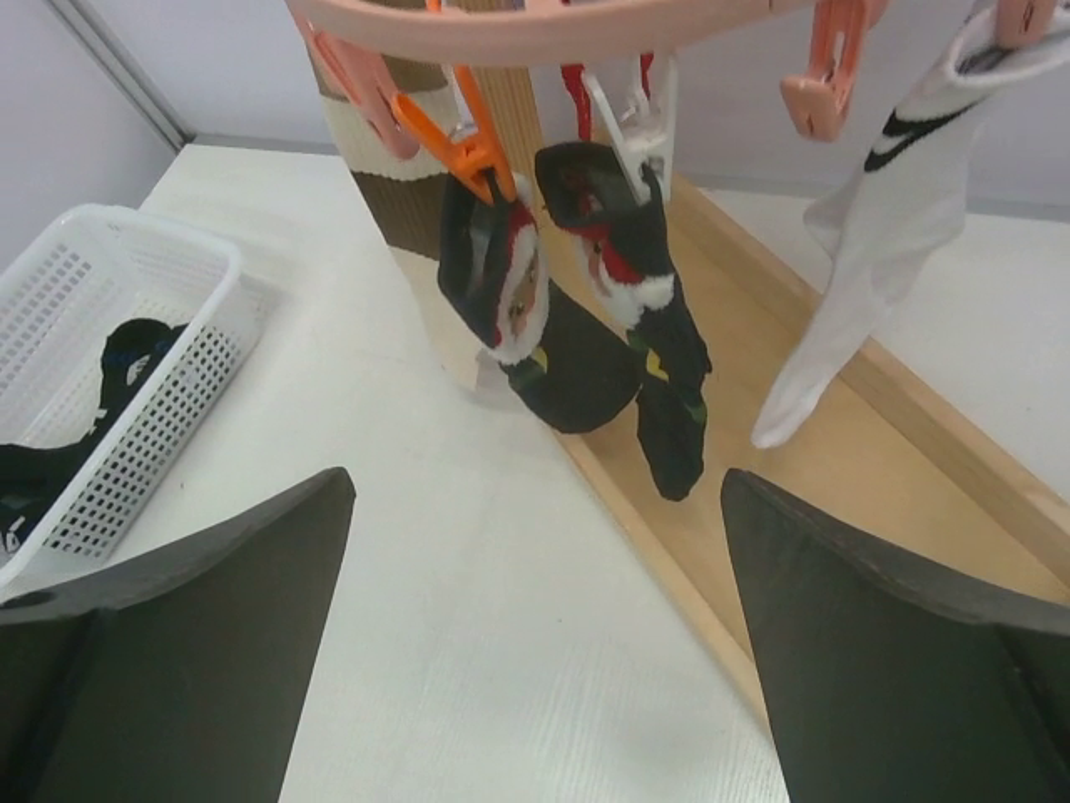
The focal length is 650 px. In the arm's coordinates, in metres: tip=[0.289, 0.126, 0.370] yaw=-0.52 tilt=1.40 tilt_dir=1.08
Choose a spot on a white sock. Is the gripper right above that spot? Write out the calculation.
White sock: pixel (870, 218)
Going straight down, the gripper lands at: (638, 681)
Offset right in the image ≈ 0.132 m
Offset up in the image ≈ 0.158 m
Image right, in the arm's axes = (cos(yaw), sin(yaw)) = (cos(-0.52), sin(-0.52)) = (0.868, -0.497)
Image up, in the arm's axes = (-sin(yaw), cos(yaw)) = (0.497, 0.868)
Move = offset right × image right + offset up × image up = 0.132 × (0.868, -0.497) + 0.158 × (0.497, 0.868) = (0.193, 0.072) m
Goal = tip + move = (0.289, 0.126) + (0.193, 0.072) = (0.482, 0.198) m
Length of the move = √(0.193² + 0.072²) = 0.206 m
Lined up (within 0.02 m)? 0.206 ≥ 0.02, so no
